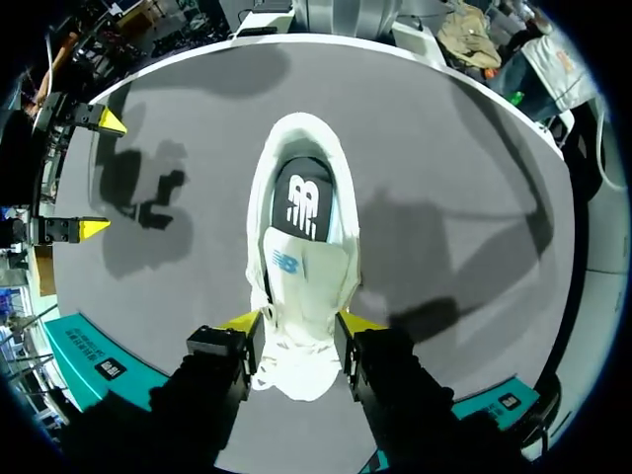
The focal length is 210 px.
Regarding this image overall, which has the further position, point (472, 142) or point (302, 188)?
point (472, 142)

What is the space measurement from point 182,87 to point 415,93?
0.399 metres

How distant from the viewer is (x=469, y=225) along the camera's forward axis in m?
0.234

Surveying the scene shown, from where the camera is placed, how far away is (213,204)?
246 mm

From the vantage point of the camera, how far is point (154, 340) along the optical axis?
246 mm

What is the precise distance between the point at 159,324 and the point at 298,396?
0.776 ft

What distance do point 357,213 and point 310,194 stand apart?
0.307ft

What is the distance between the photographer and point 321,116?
0.799ft

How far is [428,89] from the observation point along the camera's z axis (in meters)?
0.240

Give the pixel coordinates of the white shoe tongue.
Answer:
[301,276]

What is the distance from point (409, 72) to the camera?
0.795 ft

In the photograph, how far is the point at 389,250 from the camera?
0.781ft

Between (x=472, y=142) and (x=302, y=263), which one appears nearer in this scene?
(x=302, y=263)

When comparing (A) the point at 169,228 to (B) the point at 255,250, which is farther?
(A) the point at 169,228

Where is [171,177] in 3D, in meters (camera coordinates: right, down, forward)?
(-0.201, -0.086, 0.249)

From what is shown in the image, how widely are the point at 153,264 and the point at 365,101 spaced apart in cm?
38.9

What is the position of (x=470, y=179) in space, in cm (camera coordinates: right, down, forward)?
(24.1, -8.5, 23.5)

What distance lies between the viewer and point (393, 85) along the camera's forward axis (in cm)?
24.2
